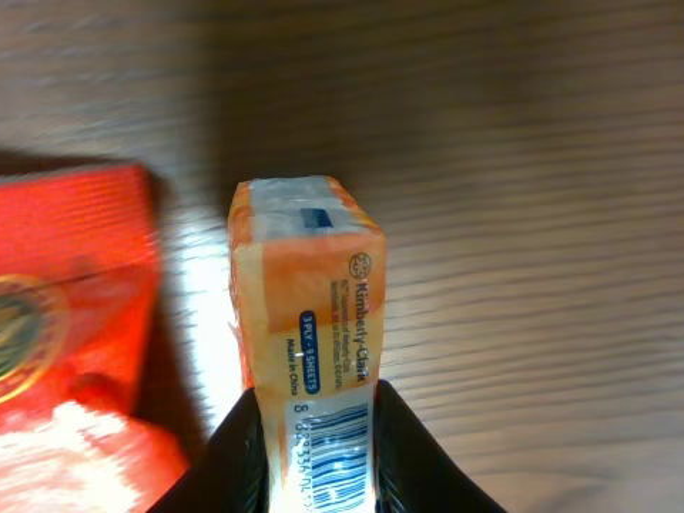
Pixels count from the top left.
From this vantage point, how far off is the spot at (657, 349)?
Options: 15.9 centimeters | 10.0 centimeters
15.9 centimeters
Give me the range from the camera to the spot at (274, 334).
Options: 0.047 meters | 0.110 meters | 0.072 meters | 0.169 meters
0.072 meters
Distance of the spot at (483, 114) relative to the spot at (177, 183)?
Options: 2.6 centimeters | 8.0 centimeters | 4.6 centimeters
8.0 centimeters
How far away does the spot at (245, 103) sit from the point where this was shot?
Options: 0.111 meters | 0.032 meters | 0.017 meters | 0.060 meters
0.111 meters
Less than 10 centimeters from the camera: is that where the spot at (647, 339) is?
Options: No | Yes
No
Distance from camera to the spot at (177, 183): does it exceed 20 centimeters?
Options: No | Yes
No
